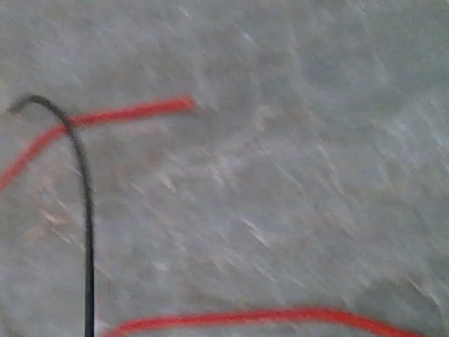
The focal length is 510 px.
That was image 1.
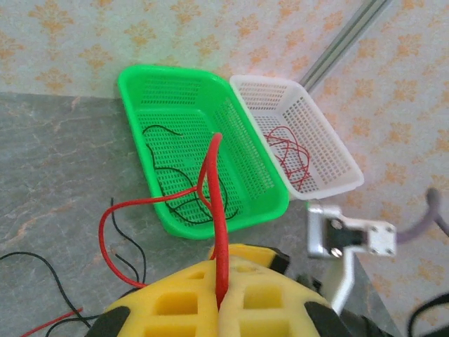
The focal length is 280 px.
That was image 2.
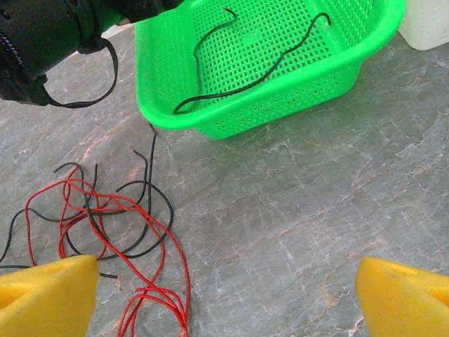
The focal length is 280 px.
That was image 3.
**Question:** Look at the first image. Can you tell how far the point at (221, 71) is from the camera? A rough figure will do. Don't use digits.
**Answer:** Eighteen centimetres

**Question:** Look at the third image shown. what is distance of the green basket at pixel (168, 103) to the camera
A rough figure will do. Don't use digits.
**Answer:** Thirty-two centimetres

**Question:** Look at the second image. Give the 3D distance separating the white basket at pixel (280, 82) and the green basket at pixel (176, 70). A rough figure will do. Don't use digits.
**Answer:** Thirty-one centimetres

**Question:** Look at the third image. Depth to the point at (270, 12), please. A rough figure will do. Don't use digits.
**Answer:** Forty-one centimetres

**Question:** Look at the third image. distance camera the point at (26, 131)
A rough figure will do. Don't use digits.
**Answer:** Fifty-four centimetres

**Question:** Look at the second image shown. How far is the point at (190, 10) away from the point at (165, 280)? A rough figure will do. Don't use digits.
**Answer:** Fifty-four centimetres

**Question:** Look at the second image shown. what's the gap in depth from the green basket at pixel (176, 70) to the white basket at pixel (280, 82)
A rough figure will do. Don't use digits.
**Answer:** Sixteen centimetres

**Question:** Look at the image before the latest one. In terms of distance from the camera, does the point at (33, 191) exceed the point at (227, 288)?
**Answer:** Yes

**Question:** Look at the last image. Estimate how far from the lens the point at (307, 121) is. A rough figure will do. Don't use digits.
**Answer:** Thirty-two centimetres

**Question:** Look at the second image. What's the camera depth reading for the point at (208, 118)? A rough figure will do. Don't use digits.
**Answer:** Sixty-nine centimetres

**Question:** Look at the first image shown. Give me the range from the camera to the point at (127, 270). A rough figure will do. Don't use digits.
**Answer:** Eighteen centimetres

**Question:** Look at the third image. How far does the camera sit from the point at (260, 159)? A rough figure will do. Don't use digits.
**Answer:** Thirty-two centimetres

